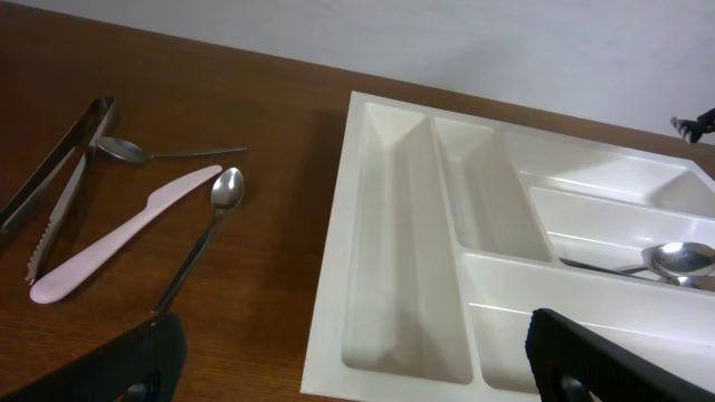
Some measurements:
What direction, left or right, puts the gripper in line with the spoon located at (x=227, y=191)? left
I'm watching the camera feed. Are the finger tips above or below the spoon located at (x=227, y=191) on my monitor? below
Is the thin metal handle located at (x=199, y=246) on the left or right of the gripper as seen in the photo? left
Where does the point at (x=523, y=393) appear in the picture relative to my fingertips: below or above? below
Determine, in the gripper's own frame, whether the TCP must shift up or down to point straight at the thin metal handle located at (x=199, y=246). down
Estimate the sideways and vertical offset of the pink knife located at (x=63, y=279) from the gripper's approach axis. left 190 millimetres, down 75 millimetres
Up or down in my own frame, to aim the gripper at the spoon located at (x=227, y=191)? down
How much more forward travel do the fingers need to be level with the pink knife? about 114 millimetres
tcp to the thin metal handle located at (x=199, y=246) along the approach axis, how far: about 164 millimetres
